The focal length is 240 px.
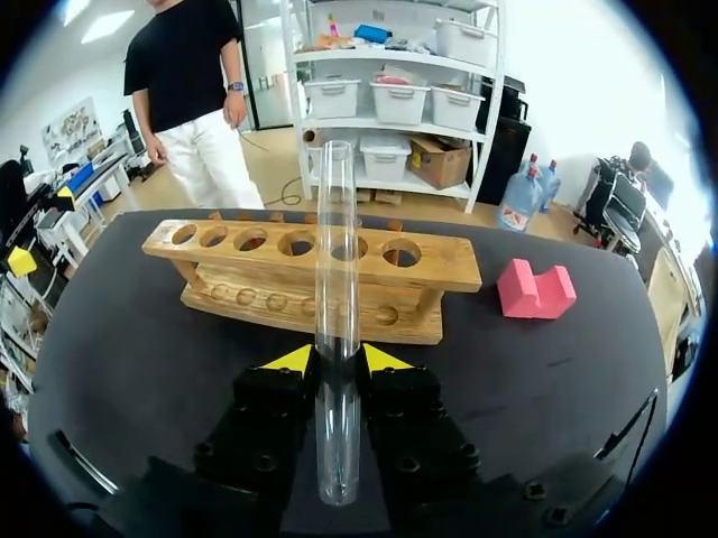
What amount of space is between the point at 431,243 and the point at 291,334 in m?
0.13

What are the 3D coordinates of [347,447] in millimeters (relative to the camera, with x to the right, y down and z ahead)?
(1, 86, 84)

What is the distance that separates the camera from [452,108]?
0.97 m

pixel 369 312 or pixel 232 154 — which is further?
pixel 232 154

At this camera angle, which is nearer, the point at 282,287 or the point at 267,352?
the point at 267,352

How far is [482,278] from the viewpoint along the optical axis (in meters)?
0.21

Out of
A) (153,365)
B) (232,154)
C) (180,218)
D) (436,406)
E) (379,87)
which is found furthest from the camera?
(379,87)

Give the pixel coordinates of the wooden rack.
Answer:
(309, 275)

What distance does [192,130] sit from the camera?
664mm

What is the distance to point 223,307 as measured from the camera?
18.7 centimetres

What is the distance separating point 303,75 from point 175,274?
1.99 meters

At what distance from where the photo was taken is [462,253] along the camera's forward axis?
0.407 ft

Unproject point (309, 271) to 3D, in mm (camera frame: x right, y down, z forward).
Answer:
(-18, 6, 123)

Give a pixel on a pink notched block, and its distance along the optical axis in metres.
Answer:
(535, 289), 0.159 metres

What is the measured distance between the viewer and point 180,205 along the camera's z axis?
5.791 ft

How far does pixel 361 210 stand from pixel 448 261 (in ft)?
4.74

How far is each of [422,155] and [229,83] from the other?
1172 millimetres

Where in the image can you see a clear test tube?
(338, 240)

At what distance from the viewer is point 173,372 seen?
15.3cm

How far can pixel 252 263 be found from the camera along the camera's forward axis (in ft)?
0.42
